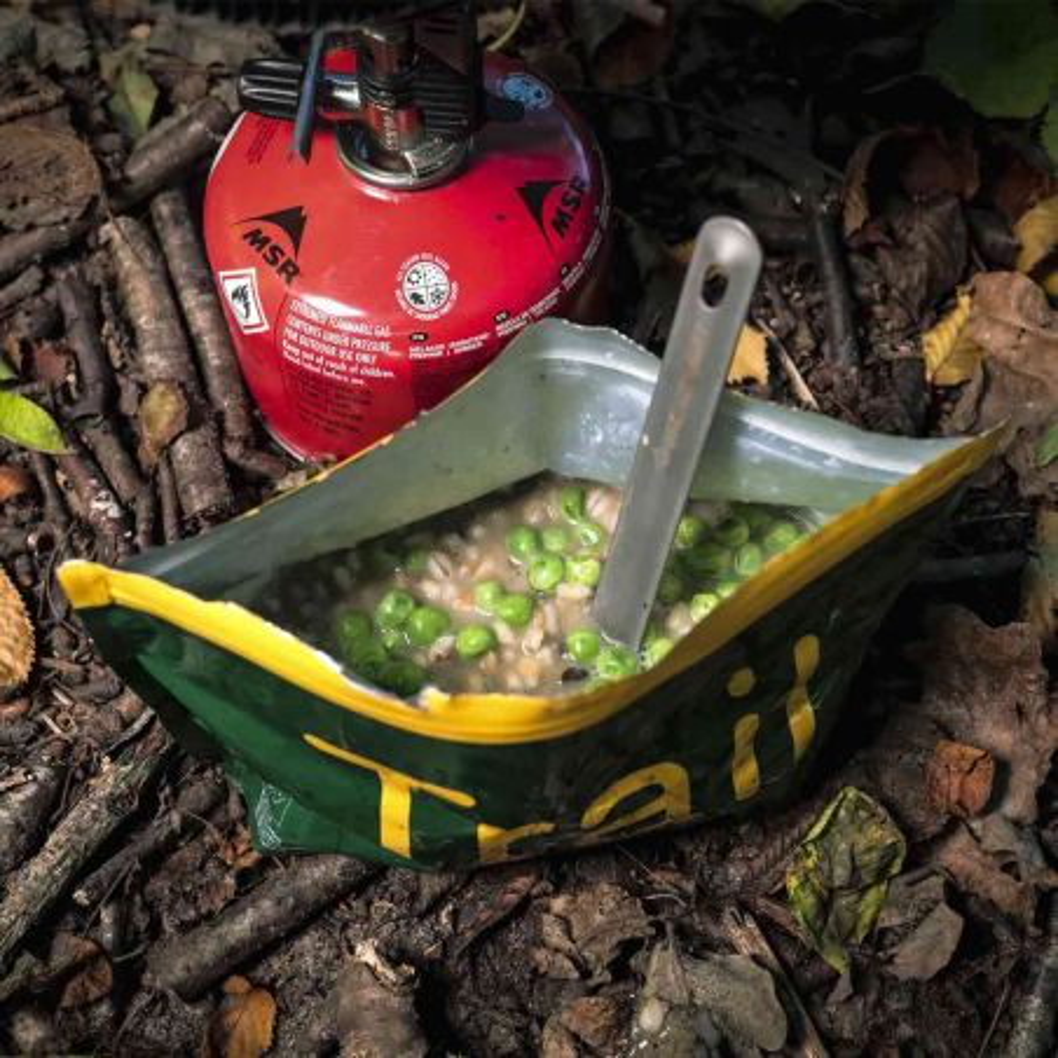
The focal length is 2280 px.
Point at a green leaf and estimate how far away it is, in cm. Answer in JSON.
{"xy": [843, 874], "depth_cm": 53.3}
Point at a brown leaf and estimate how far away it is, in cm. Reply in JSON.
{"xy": [909, 169], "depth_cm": 65.2}
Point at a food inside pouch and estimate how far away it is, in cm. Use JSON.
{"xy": [513, 588], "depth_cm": 52.0}
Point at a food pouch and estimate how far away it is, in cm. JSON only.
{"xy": [530, 743], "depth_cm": 45.0}
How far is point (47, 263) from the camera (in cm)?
63.2
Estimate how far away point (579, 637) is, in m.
0.502
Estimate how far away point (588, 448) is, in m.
0.514
